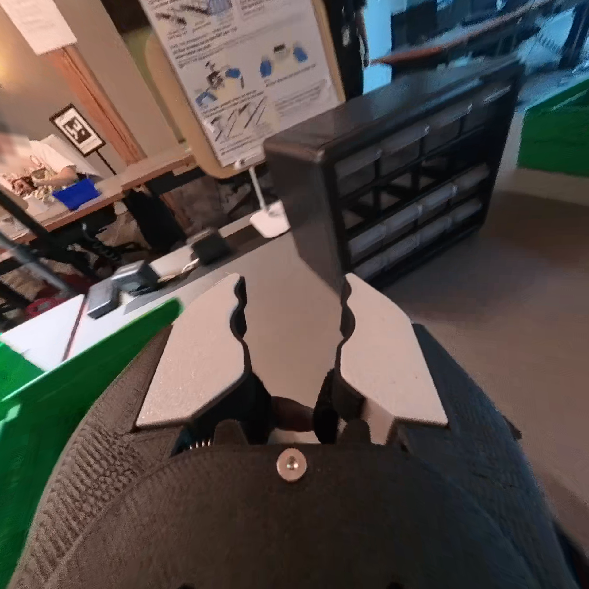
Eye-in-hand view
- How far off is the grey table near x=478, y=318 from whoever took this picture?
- approximately 29.6 centimeters
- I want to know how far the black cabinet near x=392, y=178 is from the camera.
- approximately 27.7 centimeters
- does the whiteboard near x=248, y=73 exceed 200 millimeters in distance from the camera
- yep
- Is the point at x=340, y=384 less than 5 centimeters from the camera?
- nope
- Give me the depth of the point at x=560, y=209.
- approximately 38.3 centimeters
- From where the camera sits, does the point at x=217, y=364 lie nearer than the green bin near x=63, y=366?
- yep
